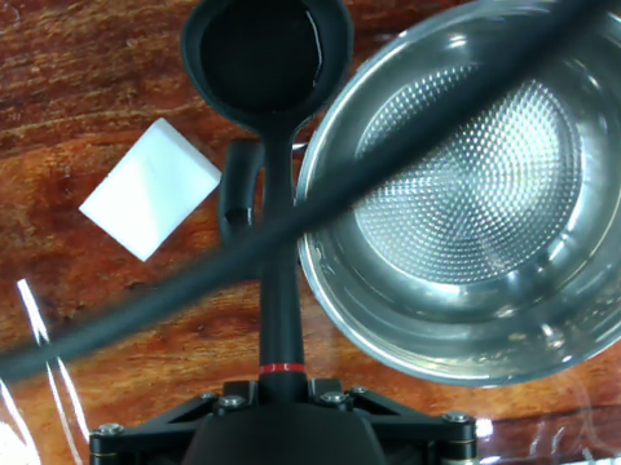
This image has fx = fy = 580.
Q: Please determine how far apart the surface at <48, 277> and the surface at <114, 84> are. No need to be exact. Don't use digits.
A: One hundred ninety-two millimetres
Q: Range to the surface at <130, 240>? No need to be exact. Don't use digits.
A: Four hundred ninety-three millimetres
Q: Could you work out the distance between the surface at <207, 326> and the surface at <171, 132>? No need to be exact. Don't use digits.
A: One hundred ninety-two millimetres
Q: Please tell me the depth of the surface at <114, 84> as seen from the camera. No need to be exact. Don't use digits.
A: Four hundred seventy-seven millimetres
